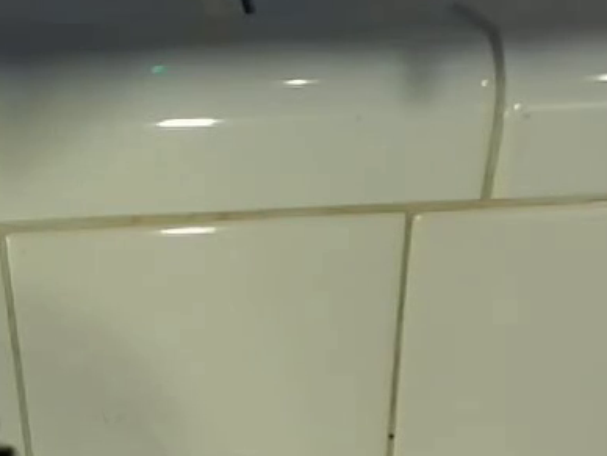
Along the viewing direction, how far away is the spot at pixel <89, 400>? Report lengths in cm.
33.4 cm.
Give me the range from the camera to the spot at pixel <579, 322>. Report lengths in cm.
34.4 cm.
What's the as-the-crow-flies distance from the spot at pixel <579, 322> to the spot at pixel <127, 157>? Report lengths in cm.
13.8 cm.
What's the camera depth reading for the spot at pixel <105, 340>? Report lengths in cm.
32.6 cm.
The spot at pixel <127, 157> is how far from the camera? Report lengths in cm.
30.4 cm.
how far is it the spot at pixel <401, 257> to the spot at pixel <150, 10>
Report lengths in cm.
10.4 cm.
Is the spot at pixel <401, 257> more than 15 cm from where the picture was taken? (yes/no)
Yes.
